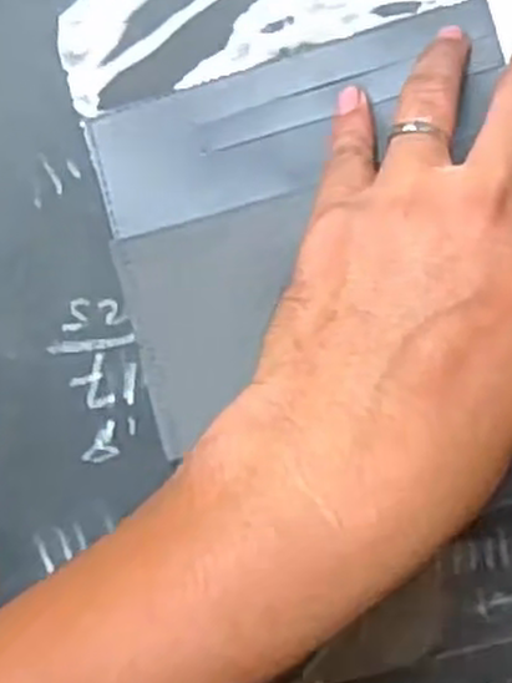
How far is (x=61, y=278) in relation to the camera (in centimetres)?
35.6

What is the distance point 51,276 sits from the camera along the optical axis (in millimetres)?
357

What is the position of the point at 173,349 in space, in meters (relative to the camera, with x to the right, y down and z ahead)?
(-0.029, 0.002, 0.350)

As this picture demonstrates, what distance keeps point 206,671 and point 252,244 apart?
154 millimetres

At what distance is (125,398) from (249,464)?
12.4 centimetres

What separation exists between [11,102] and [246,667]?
22.0cm

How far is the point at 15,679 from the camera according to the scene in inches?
10.13

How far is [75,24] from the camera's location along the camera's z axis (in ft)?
1.098

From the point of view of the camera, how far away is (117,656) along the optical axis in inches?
9.65

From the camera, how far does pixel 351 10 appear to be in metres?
0.324

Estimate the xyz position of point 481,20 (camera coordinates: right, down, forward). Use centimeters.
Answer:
(7.9, -11.3, 31.5)

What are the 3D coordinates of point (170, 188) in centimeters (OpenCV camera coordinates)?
(-3.1, -5.6, 34.2)

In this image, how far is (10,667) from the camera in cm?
26.0

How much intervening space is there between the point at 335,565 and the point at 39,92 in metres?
0.211

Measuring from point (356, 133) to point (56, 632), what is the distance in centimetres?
17.4

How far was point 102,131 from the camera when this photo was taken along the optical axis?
0.345 m

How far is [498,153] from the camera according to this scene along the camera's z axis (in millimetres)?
260
